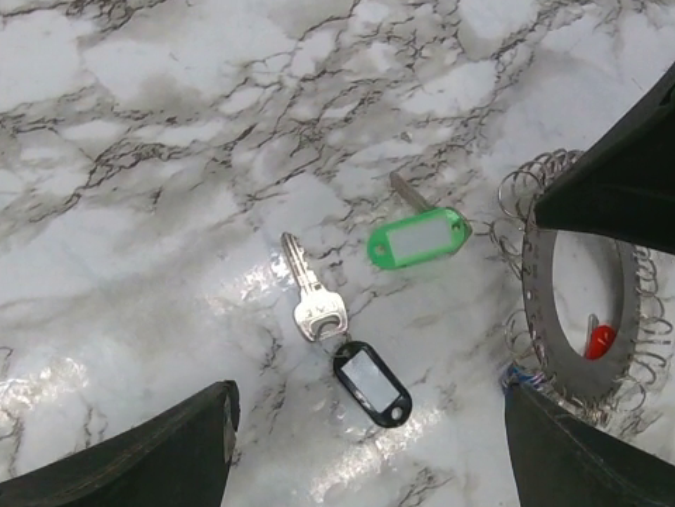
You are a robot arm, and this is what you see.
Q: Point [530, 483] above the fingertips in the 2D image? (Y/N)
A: N.
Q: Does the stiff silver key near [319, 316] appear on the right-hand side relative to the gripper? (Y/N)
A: N.
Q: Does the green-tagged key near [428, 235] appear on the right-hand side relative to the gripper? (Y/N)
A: Y.
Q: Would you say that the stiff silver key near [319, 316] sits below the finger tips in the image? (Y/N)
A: N.
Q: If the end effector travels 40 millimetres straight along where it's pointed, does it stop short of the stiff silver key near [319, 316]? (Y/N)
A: Y.
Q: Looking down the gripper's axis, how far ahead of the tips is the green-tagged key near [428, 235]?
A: 0.131 metres.
